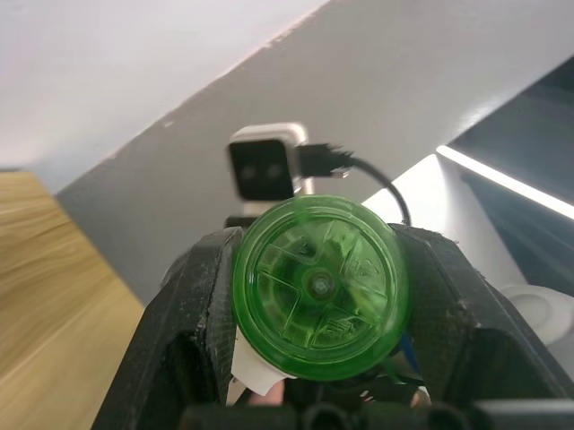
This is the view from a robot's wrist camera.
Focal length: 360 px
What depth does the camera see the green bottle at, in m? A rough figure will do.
Approximately 0.08 metres
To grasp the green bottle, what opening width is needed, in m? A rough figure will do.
Approximately 0.04 metres
